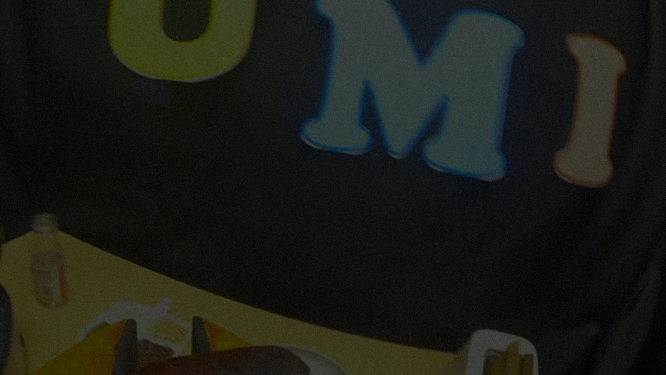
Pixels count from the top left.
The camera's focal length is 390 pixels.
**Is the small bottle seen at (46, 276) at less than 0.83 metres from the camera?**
yes

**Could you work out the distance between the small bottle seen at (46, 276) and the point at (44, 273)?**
~0.007 metres

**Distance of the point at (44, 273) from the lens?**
~0.475 metres

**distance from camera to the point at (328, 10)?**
~0.590 metres

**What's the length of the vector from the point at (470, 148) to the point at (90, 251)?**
~0.831 metres

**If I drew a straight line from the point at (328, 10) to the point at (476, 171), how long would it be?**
~0.393 metres

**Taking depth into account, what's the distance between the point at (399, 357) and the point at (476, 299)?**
~0.194 metres

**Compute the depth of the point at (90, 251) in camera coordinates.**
~0.737 metres

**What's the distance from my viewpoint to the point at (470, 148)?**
~0.638 metres

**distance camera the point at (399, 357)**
~0.639 metres

